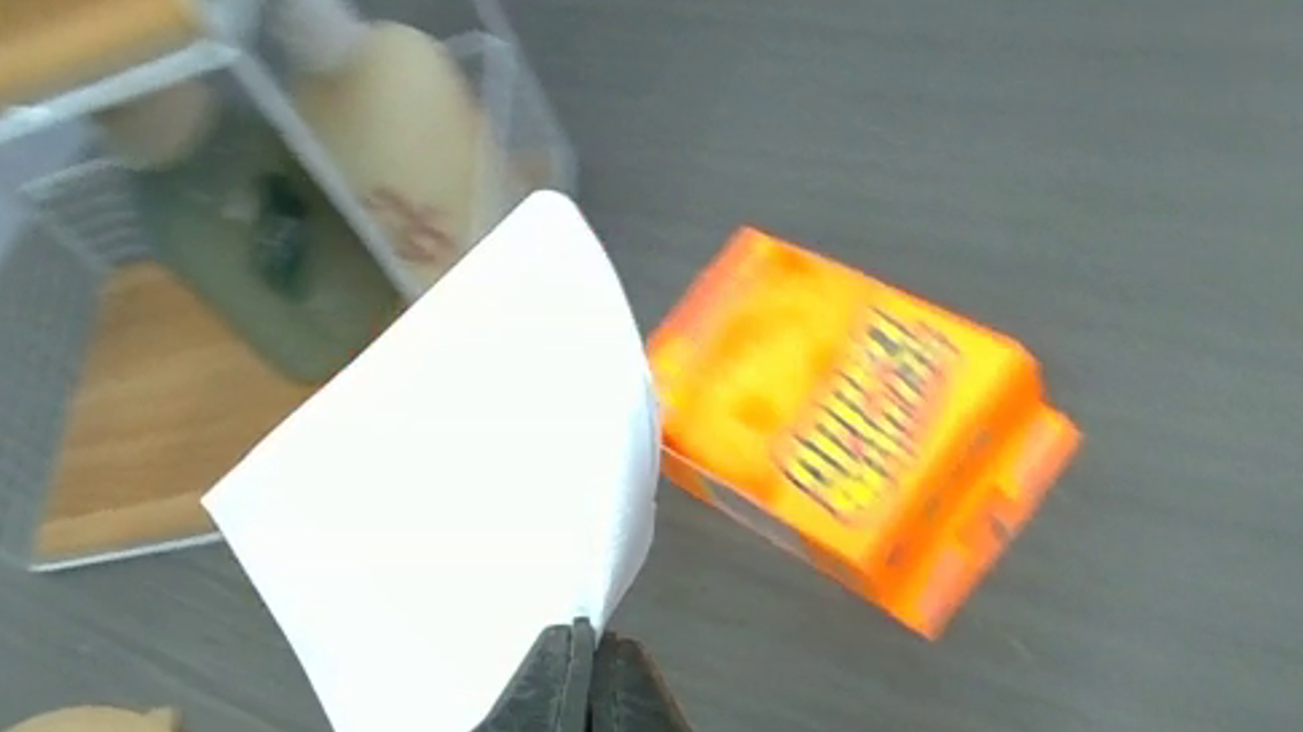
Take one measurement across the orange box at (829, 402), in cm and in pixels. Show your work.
Actual size ≈ 16.3 cm
Opposite edges: (676, 307), (1022, 522)
Size in pixels = √((1022 - 676)² + (522 - 307)²) = 407 px
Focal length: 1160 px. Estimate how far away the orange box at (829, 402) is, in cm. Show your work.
Depth = focal length · actual size / size in pixels = 1160 · 16.3 / 407 = 46.5 cm
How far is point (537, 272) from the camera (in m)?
0.131
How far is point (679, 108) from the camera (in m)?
0.598
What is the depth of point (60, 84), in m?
0.341
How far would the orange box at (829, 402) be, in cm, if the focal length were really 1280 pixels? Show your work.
Depth = focal length · actual size / size in pixels = 1280 · 16.3 / 407 = 51.3 cm
